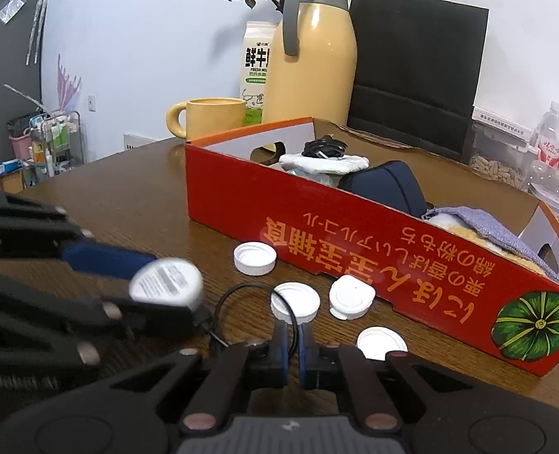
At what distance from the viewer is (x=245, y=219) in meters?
0.232

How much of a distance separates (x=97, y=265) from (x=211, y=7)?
2.933 ft

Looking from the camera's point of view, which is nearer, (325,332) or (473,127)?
(325,332)

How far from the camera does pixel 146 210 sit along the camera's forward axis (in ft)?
0.933

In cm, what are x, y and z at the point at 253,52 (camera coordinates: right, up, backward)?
(-5.1, 33.2, -52.0)

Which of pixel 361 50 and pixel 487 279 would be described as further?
pixel 361 50

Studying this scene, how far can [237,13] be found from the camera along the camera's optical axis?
0.693 meters

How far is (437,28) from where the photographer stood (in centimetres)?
38.1

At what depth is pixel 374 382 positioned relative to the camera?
0.070 metres

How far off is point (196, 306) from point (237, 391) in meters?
0.089

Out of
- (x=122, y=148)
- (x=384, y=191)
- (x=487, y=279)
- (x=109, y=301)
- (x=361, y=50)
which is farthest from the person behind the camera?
(x=122, y=148)

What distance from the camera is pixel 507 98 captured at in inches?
16.99

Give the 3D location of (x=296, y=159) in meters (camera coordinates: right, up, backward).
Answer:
(0.013, 0.055, -0.246)

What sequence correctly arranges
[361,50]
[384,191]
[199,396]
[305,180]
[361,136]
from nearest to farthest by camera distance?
[199,396] → [305,180] → [384,191] → [361,136] → [361,50]

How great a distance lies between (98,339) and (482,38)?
0.560 m

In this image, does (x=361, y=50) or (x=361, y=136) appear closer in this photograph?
(x=361, y=136)

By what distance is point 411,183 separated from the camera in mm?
283

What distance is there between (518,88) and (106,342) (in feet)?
2.218

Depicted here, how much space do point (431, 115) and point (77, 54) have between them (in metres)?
1.783

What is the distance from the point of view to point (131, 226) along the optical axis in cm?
25.7

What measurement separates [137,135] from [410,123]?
105.6 cm

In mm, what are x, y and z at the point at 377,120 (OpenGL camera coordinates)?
(169, 191, -505)

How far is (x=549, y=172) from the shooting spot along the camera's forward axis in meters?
0.386
